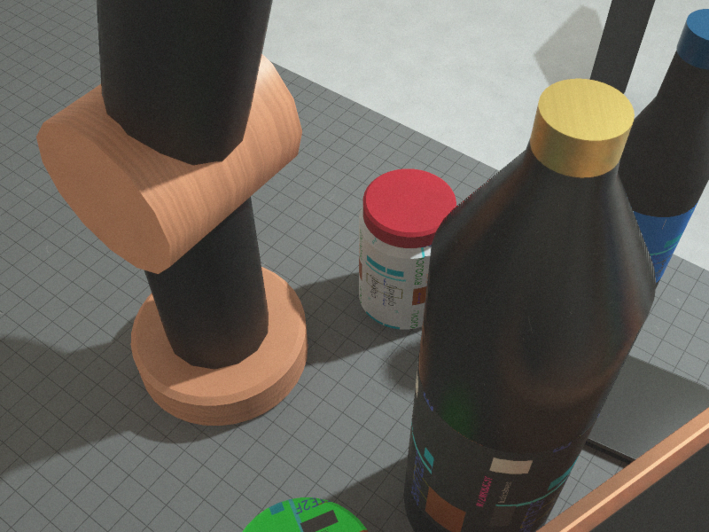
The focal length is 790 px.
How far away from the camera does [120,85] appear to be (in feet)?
1.080

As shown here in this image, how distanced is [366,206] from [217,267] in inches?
4.51

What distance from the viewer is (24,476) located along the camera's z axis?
1.656 feet

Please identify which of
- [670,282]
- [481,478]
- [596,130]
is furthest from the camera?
[670,282]

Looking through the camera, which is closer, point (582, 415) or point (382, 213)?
point (582, 415)

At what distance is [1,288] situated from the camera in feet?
1.964

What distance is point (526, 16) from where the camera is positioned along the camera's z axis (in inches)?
88.25

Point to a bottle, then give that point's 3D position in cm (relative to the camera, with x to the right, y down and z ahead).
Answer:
[527,321], at (6.2, 2.0, 28.2)

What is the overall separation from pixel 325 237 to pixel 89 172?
0.912 feet

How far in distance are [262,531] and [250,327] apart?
0.147 m

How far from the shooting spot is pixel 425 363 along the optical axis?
0.351 meters

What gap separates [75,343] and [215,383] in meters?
0.128

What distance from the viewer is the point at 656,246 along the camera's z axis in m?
0.509

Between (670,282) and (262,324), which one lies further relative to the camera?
(670,282)

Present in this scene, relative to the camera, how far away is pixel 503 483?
0.372m

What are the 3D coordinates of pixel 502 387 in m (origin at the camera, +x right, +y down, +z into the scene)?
(0.058, 0.047, 0.308)

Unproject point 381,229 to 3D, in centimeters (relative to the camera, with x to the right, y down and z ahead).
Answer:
(1.7, -2.3, 49.6)

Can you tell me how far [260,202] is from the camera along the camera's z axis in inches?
25.71

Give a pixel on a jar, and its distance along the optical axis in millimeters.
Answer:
(399, 244), 499 millimeters
